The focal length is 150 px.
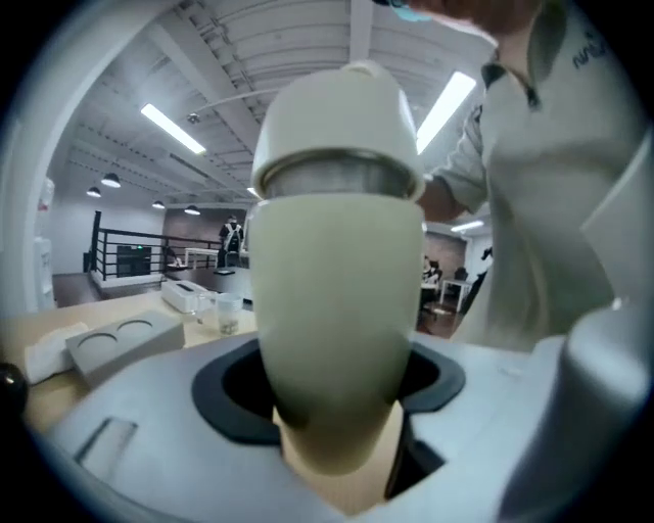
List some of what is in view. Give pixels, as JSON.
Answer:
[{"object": "cup", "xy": [332, 328]}]

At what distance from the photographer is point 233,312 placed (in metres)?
0.350

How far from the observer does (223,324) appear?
342mm
